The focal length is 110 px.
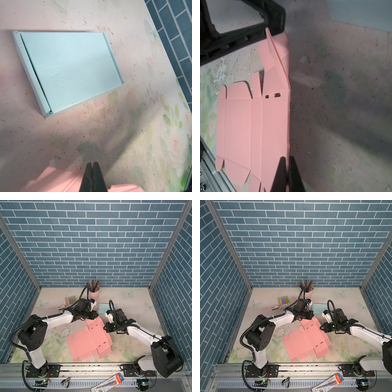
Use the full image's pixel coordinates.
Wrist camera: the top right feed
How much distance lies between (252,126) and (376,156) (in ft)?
0.635

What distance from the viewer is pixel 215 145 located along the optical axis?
283 millimetres

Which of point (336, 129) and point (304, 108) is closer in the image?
point (336, 129)

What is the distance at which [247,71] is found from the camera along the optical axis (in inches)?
9.45

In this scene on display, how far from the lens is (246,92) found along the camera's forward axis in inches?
8.98

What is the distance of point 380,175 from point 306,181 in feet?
0.312

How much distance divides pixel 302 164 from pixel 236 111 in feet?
0.590

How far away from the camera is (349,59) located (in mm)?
152

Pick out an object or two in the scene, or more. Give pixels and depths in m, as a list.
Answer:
- paper box [246,124]: 0.221 m

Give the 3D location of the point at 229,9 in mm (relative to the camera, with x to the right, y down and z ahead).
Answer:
(-182, -220, 288)

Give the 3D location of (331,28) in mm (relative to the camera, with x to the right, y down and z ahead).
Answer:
(50, -90, 165)

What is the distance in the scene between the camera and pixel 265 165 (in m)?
0.149

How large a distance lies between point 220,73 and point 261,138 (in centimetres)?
23.0

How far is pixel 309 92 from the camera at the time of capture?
0.172 m

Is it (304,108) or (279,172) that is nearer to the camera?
(279,172)

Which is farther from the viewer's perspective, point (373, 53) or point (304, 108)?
point (304, 108)

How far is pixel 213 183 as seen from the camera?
0.902ft

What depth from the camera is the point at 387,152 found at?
12.8cm
